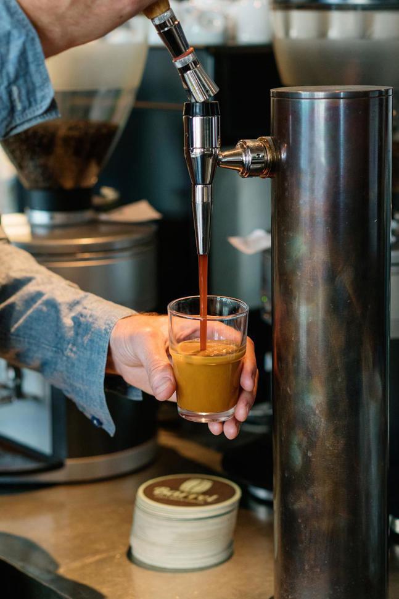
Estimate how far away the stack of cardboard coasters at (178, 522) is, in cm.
136.2
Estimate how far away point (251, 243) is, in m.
1.565
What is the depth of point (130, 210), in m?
1.756
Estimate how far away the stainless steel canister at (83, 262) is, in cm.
159.8
